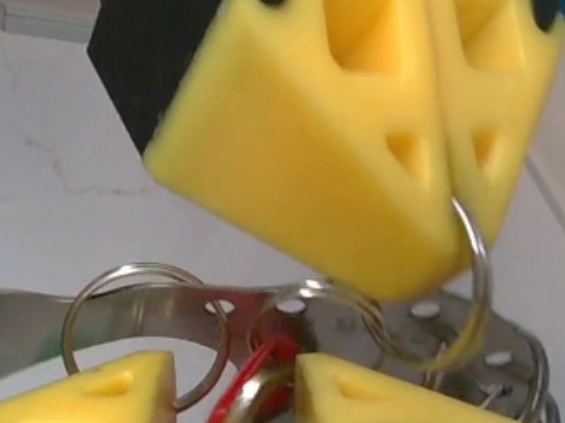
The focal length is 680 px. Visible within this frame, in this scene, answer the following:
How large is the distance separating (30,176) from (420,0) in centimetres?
53.0

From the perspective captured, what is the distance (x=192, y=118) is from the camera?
7.9 centimetres

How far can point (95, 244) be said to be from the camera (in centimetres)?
54.2

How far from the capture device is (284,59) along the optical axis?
68 mm

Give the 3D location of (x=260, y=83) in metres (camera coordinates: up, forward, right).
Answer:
(0.013, 0.071, -0.002)

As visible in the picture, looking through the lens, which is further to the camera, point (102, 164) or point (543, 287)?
point (543, 287)

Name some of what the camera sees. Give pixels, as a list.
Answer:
- red key [273, 363]

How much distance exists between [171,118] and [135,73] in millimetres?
15

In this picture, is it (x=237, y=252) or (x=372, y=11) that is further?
(x=237, y=252)

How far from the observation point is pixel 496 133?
3.29 inches

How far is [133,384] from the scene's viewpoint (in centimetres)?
8.1

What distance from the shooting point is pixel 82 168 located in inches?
22.97

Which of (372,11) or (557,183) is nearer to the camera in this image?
(372,11)

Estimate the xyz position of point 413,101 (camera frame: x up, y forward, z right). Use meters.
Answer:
(0.012, 0.076, 0.014)

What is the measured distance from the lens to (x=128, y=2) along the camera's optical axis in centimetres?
9.3

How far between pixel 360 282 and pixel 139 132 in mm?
36

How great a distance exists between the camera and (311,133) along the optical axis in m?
0.072

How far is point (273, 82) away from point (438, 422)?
1.57 inches
